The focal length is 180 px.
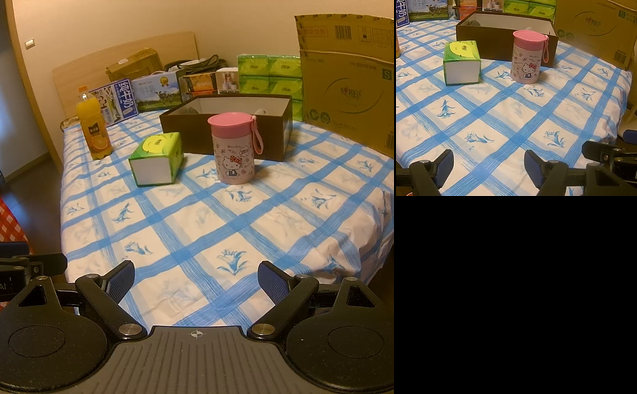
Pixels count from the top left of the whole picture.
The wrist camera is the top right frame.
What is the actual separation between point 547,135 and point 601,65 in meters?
0.490

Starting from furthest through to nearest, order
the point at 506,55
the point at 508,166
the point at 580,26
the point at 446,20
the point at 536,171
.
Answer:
the point at 446,20 → the point at 580,26 → the point at 506,55 → the point at 508,166 → the point at 536,171

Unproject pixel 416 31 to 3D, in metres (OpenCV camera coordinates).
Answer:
(-0.522, -0.370, 0.829)

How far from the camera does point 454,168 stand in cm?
29.5

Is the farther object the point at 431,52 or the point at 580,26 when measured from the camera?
the point at 580,26

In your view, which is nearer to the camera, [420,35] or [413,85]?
[413,85]

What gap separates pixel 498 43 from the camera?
0.582m

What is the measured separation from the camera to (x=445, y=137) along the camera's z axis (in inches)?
13.55

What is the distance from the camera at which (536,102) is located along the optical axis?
0.476 m

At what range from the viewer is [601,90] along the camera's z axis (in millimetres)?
560

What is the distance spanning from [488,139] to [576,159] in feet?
0.611

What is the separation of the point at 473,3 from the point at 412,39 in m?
0.429

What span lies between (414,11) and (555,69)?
3.087 ft

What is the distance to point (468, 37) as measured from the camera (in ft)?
1.886

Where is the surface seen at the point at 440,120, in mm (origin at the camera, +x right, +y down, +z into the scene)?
(-170, 49, 380)

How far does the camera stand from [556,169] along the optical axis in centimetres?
8.8

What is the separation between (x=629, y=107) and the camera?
1.257m
